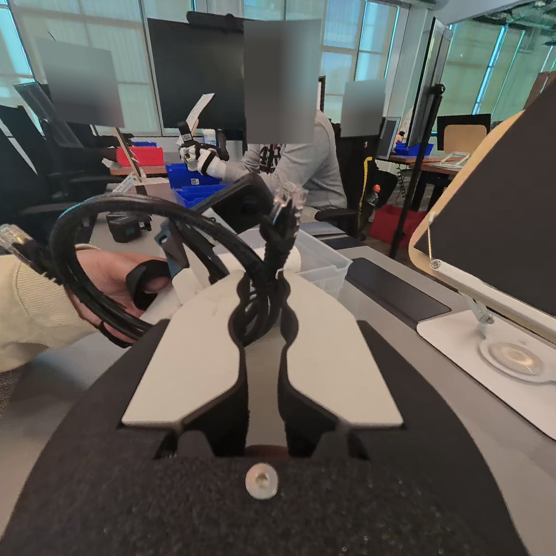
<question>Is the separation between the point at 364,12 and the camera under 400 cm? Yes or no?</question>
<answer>No.</answer>
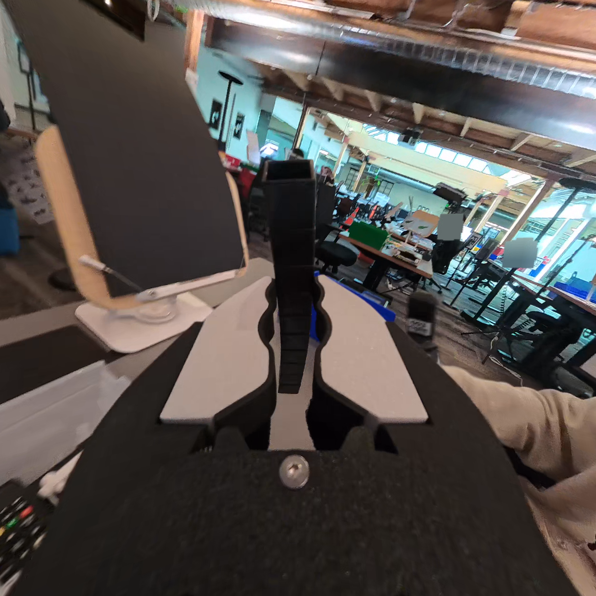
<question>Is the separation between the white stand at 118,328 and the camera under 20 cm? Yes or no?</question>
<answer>No.</answer>
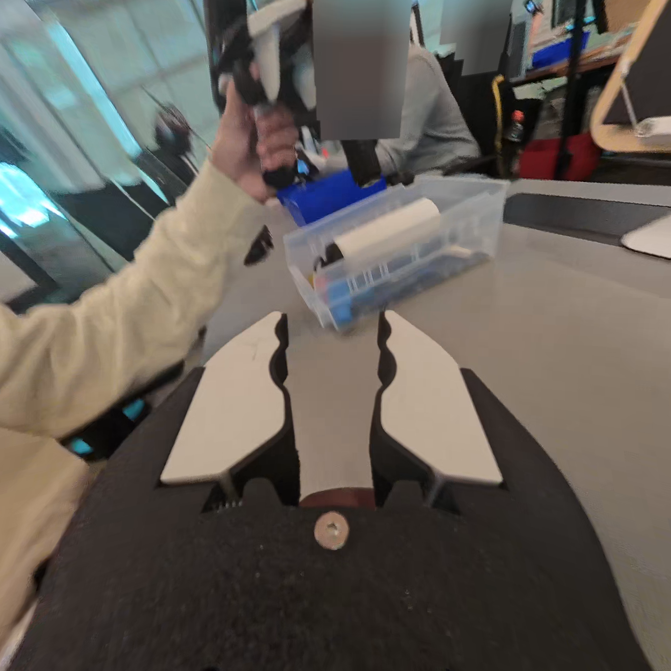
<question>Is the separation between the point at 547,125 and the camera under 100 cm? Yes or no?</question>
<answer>No.</answer>
